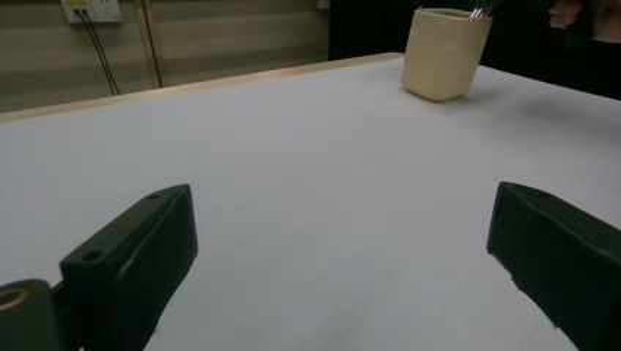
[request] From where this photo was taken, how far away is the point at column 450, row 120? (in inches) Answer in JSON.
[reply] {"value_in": 15.6}
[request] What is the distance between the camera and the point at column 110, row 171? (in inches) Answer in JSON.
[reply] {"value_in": 10.6}
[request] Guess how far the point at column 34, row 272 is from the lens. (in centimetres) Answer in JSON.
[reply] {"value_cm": 18.4}
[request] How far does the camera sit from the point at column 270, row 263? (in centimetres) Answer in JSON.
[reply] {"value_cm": 19.8}
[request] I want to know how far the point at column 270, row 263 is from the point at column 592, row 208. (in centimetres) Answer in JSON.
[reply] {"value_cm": 27.0}
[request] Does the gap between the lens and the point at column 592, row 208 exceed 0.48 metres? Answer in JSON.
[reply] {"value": false}
